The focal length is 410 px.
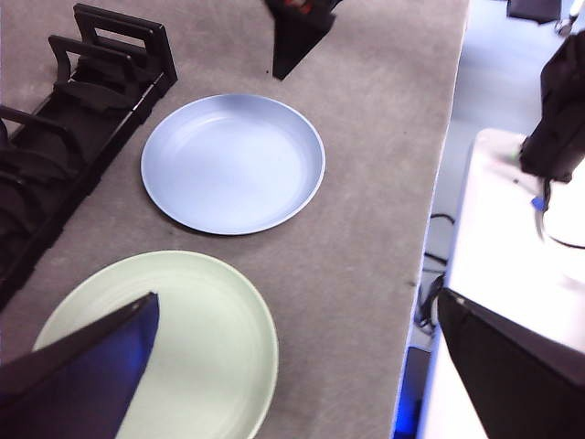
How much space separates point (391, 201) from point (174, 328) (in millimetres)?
261

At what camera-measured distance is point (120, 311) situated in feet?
0.328

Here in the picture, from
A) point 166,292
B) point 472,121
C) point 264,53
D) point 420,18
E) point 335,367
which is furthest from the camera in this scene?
point 472,121

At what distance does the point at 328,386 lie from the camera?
8.1cm

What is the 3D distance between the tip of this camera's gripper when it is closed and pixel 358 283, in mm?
285

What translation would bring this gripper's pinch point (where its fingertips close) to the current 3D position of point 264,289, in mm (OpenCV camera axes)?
(-34, 41, 270)

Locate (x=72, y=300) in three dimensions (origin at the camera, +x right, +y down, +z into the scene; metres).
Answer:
(-0.198, 0.070, 0.365)

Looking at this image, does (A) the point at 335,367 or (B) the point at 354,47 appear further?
(B) the point at 354,47

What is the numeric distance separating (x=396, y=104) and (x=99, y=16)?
378mm

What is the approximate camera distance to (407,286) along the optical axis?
0.409m

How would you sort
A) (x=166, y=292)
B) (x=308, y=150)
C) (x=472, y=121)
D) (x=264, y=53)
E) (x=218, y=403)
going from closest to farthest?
(x=218, y=403) < (x=166, y=292) < (x=308, y=150) < (x=264, y=53) < (x=472, y=121)

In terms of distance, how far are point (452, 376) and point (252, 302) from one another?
18.7cm

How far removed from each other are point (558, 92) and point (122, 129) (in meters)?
0.457

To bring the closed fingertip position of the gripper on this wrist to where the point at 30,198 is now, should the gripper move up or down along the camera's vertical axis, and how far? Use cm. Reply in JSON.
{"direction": "up", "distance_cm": 4.7}

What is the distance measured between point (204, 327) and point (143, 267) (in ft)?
0.266

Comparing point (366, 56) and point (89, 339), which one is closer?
point (89, 339)

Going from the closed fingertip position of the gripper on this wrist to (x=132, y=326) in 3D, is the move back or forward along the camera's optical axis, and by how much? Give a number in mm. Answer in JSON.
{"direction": "back", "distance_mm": 35}

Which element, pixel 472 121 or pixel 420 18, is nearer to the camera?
pixel 420 18

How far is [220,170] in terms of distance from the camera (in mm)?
472

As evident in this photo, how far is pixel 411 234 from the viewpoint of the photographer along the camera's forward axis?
440 millimetres

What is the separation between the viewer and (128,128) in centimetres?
48.8

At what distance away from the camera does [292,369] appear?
0.369 feet

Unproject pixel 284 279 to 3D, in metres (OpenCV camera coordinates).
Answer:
(-0.015, 0.059, 0.409)

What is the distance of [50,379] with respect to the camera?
0.070 meters

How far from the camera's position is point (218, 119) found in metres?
0.509

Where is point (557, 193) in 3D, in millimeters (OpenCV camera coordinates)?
(293, -30, 475)

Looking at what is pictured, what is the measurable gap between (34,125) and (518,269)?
50.5 centimetres
